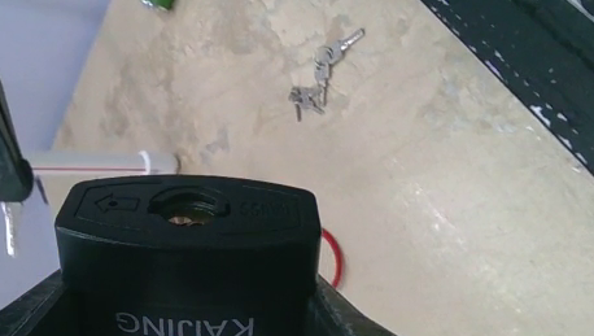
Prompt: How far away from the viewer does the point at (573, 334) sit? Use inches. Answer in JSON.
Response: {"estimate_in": 14.5}

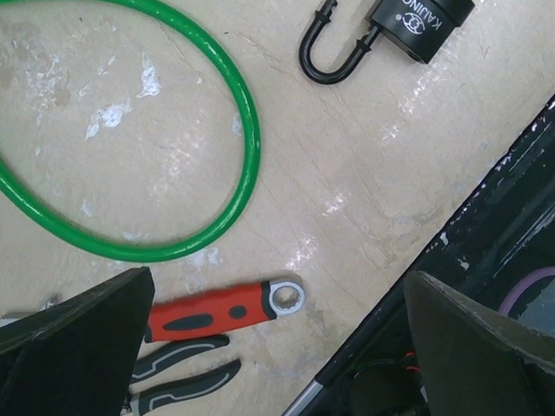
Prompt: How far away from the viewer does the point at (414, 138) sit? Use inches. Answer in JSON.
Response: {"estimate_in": 12.6}

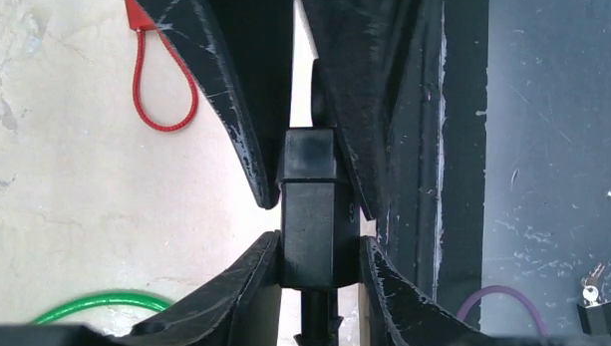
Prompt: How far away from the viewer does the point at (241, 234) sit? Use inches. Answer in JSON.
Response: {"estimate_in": 17.2}

